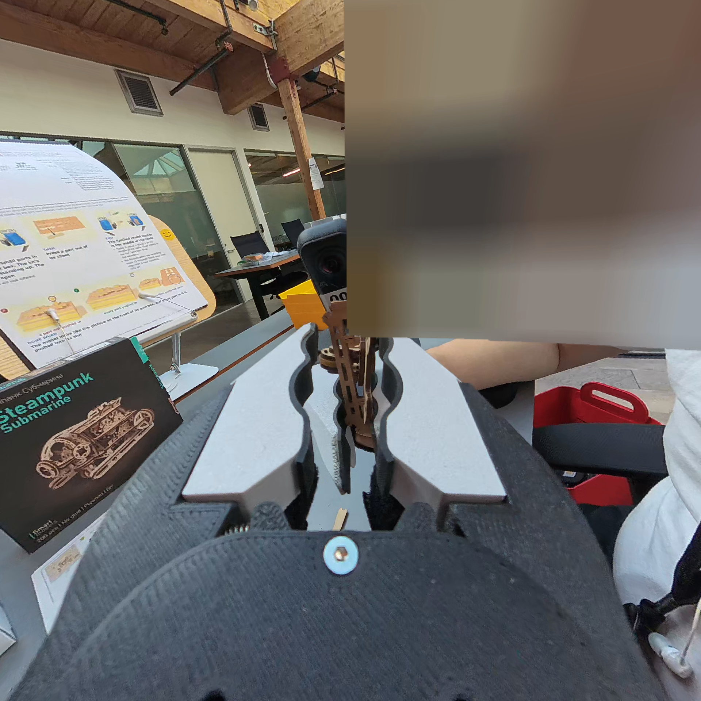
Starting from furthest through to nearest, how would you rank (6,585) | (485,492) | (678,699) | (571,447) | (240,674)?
(571,447), (6,585), (678,699), (485,492), (240,674)

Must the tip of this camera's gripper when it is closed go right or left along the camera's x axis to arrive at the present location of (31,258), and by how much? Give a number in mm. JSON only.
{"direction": "left", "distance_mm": 482}

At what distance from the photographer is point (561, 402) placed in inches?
43.08

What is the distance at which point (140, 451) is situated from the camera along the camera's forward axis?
402 millimetres

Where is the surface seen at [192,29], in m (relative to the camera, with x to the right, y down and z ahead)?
(-1.924, -3.926, 3.592)

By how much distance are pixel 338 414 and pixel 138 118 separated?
5330 mm

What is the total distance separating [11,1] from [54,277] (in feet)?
15.445

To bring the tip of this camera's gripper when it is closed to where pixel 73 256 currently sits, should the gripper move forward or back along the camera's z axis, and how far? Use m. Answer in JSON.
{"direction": "forward", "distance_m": 0.329}

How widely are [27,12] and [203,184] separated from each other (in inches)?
79.40

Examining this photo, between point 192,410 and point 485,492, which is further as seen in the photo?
point 192,410

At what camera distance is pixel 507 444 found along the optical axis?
74 mm

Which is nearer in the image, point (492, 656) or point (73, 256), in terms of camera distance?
point (492, 656)

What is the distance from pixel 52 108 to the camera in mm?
3031

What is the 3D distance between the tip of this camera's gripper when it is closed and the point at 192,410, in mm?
484

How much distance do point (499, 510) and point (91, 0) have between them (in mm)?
5208

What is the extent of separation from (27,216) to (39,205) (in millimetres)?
28

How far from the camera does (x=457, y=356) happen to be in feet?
1.193

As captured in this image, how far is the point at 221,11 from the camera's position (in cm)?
326.8

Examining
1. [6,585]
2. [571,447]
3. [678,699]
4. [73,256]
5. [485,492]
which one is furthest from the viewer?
[73,256]

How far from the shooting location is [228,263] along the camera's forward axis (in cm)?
489.1

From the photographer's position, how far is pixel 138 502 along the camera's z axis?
0.204 ft

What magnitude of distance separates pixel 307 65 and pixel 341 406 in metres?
5.442

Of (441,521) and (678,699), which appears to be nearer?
(441,521)

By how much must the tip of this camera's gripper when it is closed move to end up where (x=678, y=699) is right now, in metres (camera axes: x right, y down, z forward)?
(0.205, 0.232, 0.031)

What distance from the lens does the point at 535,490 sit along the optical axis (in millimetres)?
64

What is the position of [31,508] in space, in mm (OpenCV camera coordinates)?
(-342, 169, 315)

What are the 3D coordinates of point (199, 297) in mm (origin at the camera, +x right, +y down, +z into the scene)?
(-314, -111, 613)
